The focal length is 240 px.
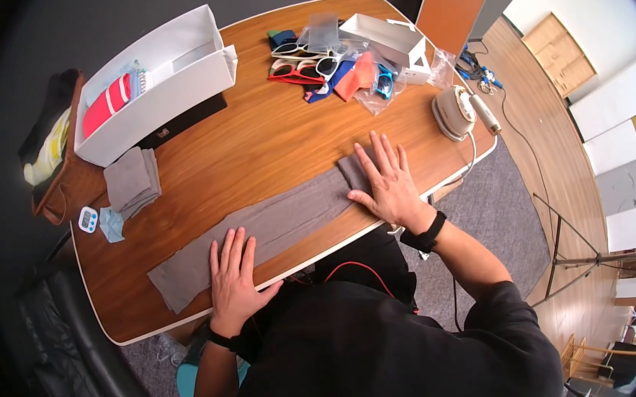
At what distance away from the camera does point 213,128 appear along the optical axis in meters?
0.488

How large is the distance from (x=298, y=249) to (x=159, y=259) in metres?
0.311

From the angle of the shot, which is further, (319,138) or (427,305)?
(427,305)

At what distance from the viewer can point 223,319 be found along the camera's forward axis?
374 mm

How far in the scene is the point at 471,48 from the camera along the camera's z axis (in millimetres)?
1391

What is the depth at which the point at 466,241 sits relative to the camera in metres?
0.356

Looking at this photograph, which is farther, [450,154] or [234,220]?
[450,154]

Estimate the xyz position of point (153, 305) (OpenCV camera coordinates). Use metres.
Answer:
(-0.372, 0.239, 0.391)

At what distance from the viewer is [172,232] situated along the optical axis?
1.424ft

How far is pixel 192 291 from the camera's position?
16.30 inches

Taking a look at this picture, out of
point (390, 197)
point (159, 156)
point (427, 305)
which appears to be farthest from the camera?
point (427, 305)

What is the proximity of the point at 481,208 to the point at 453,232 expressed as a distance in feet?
3.691

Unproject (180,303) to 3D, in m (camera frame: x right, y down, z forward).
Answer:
(-0.299, 0.223, 0.404)

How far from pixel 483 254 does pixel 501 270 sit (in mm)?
54

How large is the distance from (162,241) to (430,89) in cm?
76.6

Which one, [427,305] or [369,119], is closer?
[369,119]

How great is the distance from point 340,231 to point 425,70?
461 mm

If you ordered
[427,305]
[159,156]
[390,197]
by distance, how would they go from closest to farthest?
1. [390,197]
2. [159,156]
3. [427,305]

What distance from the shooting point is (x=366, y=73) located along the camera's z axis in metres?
0.493

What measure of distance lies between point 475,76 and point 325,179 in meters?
1.753

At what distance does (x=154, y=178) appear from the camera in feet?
1.405

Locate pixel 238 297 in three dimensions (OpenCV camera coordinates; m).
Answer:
(-0.146, 0.180, 0.385)

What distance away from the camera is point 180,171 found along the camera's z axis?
0.468 m
